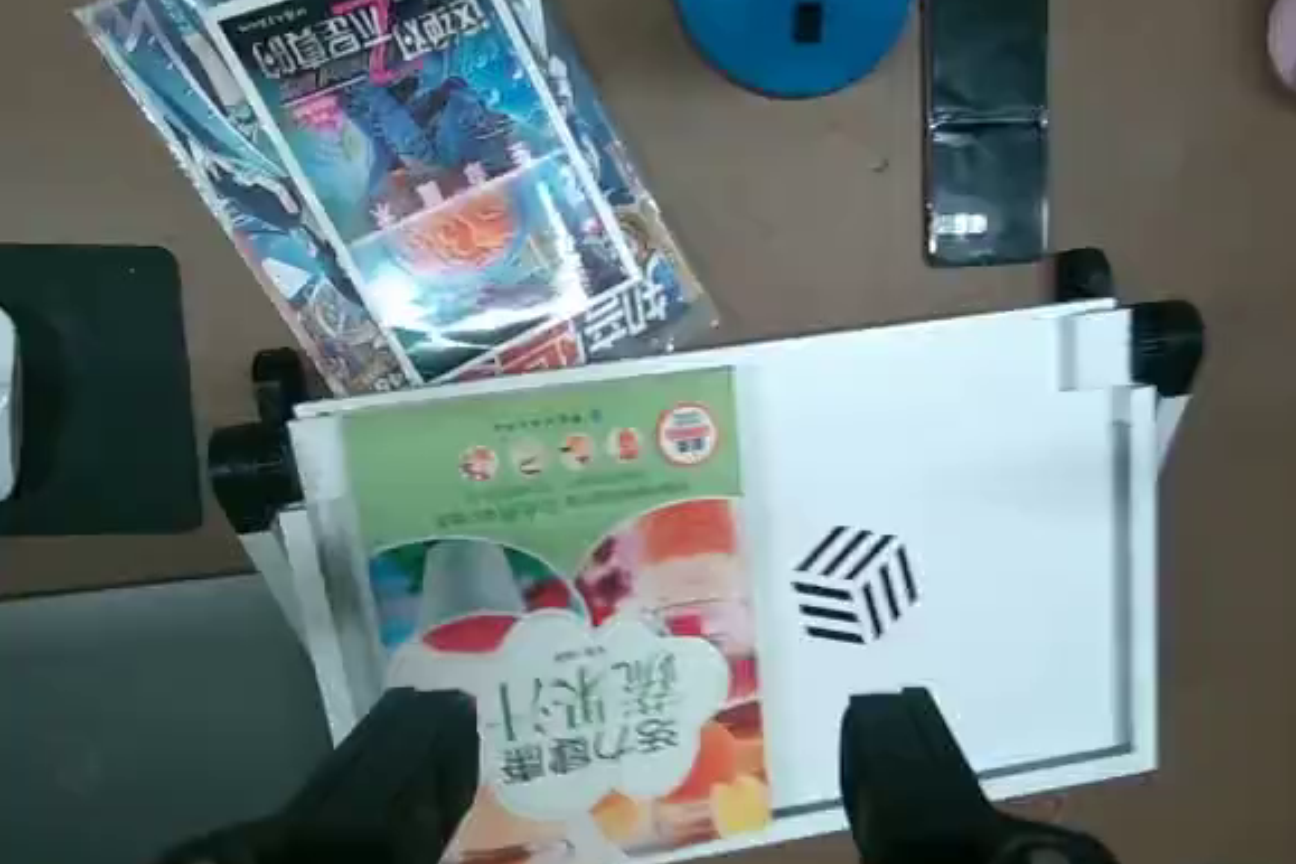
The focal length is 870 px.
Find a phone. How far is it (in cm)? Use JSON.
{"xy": [985, 14], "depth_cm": 50.0}
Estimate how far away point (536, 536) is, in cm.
39.5
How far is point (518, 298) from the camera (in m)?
0.48
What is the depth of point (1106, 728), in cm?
47.2
